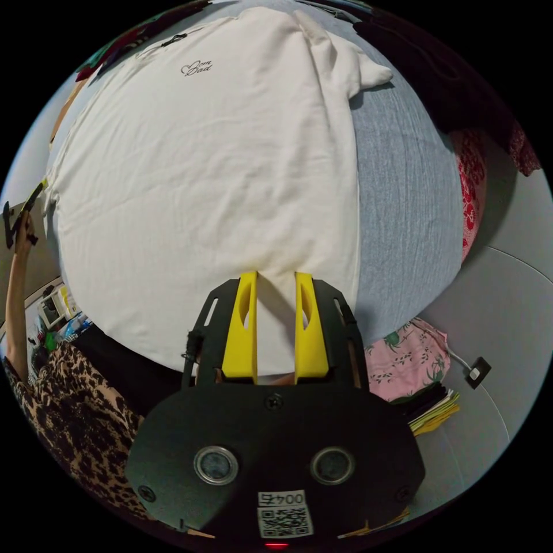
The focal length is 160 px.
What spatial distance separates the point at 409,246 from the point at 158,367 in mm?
485

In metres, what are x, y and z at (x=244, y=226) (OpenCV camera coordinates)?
(-0.033, -0.055, 0.153)

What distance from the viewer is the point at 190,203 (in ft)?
0.463

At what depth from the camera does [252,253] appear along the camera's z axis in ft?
0.537

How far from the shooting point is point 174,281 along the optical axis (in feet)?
0.568

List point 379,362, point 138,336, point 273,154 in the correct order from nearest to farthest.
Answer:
1. point 273,154
2. point 138,336
3. point 379,362

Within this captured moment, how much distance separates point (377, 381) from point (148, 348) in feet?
2.711

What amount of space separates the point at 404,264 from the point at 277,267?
18.2cm

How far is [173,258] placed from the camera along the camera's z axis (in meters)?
0.162

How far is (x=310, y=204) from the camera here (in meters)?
0.147

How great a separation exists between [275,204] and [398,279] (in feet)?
0.656

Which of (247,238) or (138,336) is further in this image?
(138,336)

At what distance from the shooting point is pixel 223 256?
0.164 metres

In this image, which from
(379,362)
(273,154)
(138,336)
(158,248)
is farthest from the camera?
(379,362)

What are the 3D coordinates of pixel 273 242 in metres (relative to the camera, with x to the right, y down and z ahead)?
(-0.004, -0.039, 0.160)

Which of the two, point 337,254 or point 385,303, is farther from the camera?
point 385,303

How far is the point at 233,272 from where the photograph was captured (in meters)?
0.171

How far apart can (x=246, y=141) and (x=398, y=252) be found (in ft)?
0.739

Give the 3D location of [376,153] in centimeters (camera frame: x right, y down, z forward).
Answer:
(11.6, -14.9, 13.1)

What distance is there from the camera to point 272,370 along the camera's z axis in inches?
9.39

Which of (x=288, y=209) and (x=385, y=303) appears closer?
(x=288, y=209)

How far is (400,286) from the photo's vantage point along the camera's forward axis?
0.201 meters

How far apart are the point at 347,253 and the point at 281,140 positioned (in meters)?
0.136
